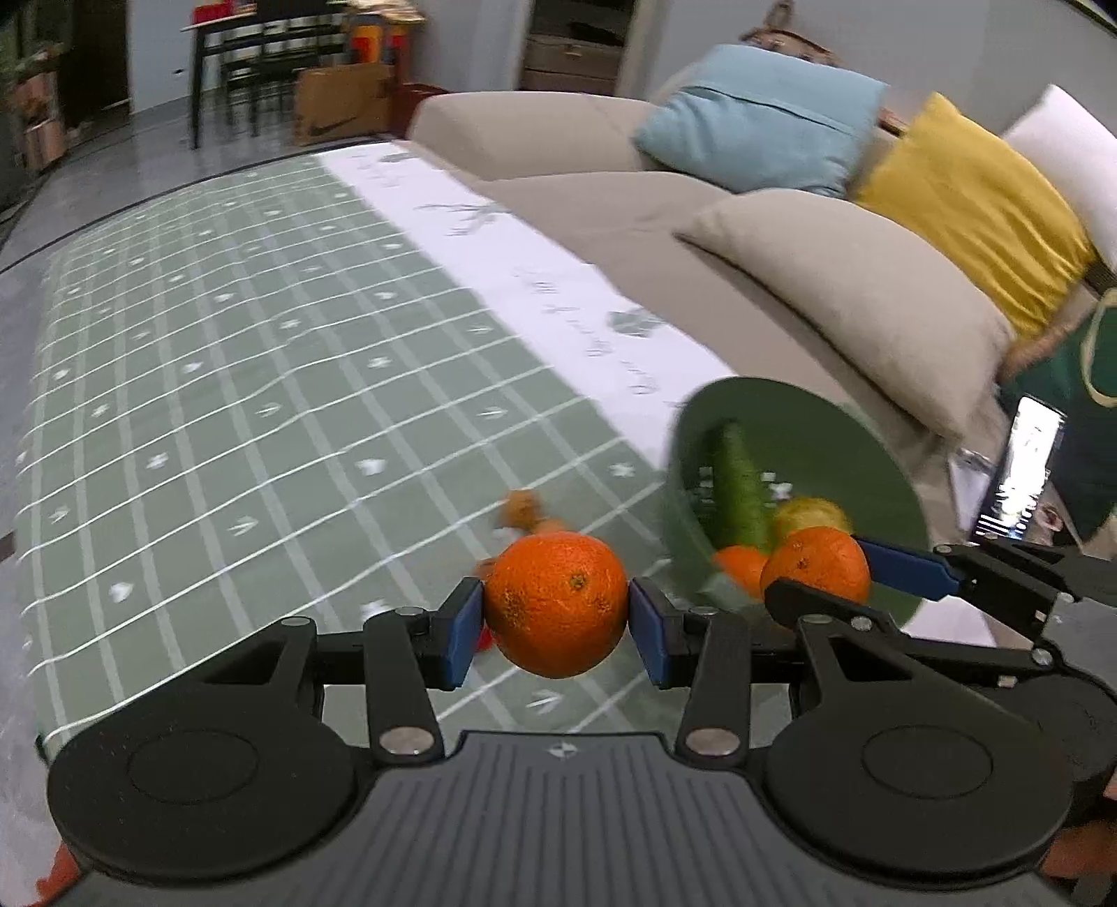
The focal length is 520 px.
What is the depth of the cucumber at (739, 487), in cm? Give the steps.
Actual size: about 3.3 cm
Opposite edges: (713, 488), (764, 487)
Apparent size = sqrt((764 - 713)^2 + (488 - 487)^2) = 51 px
Distance from the camera = focal length * actual size / apparent size = 520 * 3.3 / 51 = 33.6 cm
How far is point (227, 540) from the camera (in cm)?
27.7
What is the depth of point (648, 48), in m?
2.107
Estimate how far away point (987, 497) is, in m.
0.372
